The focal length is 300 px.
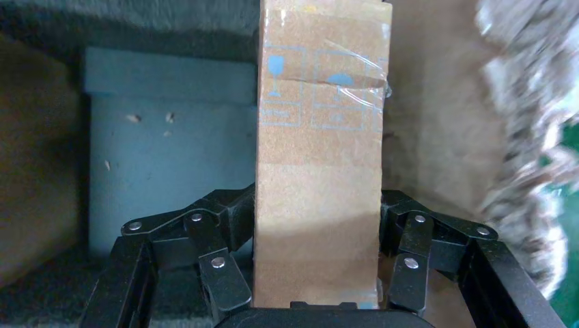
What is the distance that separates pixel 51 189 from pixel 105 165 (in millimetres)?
47

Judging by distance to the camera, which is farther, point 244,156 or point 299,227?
point 244,156

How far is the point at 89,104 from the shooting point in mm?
283

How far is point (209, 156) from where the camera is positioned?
30.6 centimetres

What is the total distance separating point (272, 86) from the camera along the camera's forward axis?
11.4cm

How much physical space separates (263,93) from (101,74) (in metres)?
0.234

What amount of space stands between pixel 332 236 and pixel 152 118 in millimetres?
242

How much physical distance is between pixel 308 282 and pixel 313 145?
0.055 meters

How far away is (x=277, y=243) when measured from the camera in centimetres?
11.7

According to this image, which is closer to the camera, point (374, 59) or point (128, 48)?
point (374, 59)

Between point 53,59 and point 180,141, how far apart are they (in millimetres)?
121

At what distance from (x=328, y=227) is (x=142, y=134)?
0.795ft

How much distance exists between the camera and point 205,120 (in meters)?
0.300

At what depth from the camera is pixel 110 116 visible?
0.931ft

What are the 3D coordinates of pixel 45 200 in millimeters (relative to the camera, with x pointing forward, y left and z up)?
(251, 210, -28)

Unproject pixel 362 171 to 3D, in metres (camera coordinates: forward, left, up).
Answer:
(0.120, -0.029, -0.002)

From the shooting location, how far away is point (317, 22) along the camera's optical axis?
0.376 feet

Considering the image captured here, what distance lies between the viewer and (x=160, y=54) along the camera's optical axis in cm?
27.7

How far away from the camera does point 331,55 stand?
11.6 centimetres

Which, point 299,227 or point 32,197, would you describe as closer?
point 299,227

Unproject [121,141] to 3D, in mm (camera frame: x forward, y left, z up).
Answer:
(289, 165, 26)
